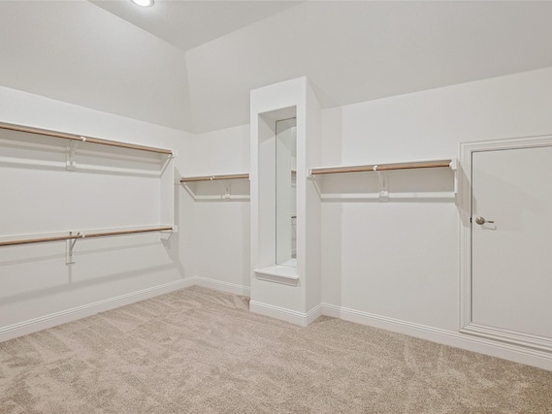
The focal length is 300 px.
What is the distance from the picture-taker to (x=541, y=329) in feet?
7.11

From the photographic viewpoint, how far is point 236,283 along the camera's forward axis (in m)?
3.83

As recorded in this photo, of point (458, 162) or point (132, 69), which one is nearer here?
point (458, 162)

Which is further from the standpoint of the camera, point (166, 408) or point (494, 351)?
point (494, 351)

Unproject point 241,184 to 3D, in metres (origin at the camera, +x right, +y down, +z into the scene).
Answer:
(-0.44, -0.28, 3.78)

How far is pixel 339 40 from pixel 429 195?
60.6 inches

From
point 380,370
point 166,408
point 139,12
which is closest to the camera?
point 166,408

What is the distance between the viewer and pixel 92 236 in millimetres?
2878

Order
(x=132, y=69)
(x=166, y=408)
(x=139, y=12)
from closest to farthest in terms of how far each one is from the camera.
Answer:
1. (x=166, y=408)
2. (x=139, y=12)
3. (x=132, y=69)

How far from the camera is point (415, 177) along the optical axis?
264 centimetres

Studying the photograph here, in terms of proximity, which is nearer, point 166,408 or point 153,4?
point 166,408

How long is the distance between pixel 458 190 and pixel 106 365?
3.04 metres

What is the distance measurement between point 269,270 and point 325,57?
7.04ft

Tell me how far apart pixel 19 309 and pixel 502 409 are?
146 inches

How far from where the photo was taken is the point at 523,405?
1.75 metres

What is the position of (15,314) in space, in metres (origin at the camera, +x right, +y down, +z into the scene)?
(-2.29, 0.95, 2.60)

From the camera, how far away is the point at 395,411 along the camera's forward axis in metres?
1.70

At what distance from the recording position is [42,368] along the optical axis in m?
2.12

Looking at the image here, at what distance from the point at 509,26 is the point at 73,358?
3.96 meters

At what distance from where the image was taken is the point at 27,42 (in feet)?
7.83

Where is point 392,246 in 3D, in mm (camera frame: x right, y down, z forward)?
(1087, 372, 2762)

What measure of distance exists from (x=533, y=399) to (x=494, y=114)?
1.97 m

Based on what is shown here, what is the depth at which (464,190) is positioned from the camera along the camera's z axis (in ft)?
7.98
